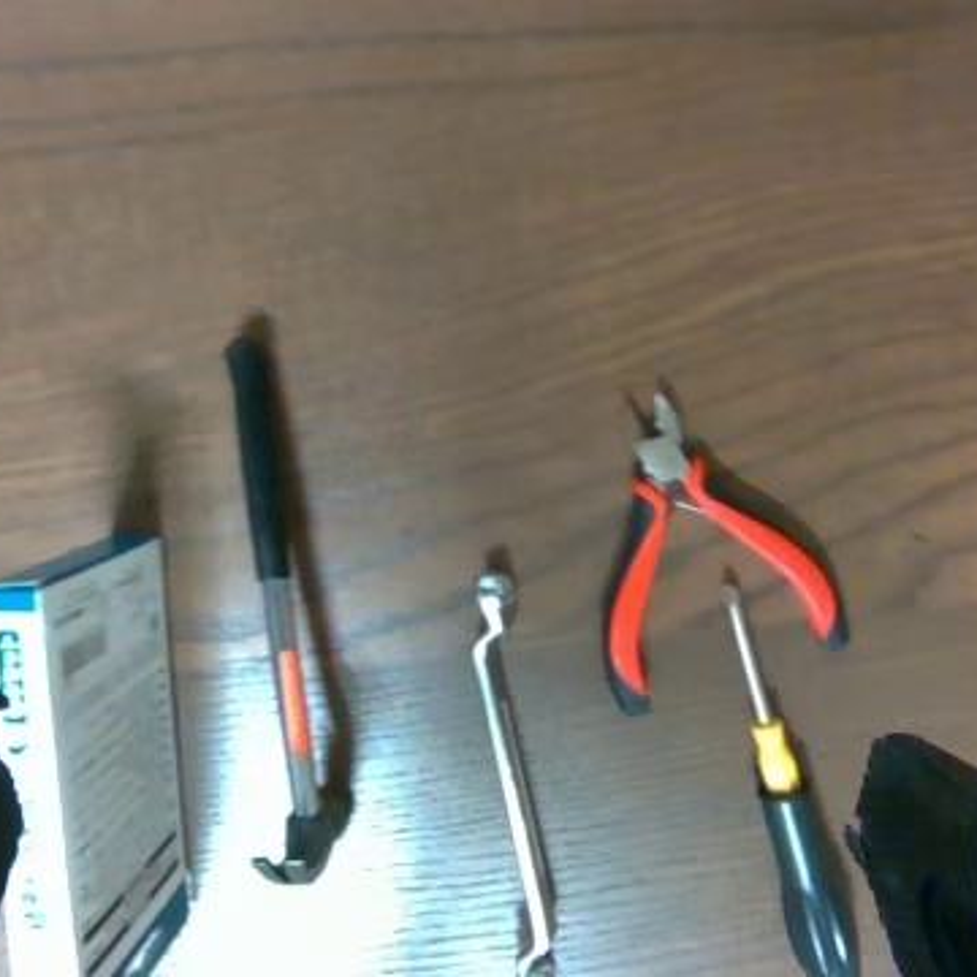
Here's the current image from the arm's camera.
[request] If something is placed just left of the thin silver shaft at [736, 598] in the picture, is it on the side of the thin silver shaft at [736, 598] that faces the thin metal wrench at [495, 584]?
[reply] Yes
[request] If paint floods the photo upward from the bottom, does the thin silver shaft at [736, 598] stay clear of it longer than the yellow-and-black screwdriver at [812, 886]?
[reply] Yes
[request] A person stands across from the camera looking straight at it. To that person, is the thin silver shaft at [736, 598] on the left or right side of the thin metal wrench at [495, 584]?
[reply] Left
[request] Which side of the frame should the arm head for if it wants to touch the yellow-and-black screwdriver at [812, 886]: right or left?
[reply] Right
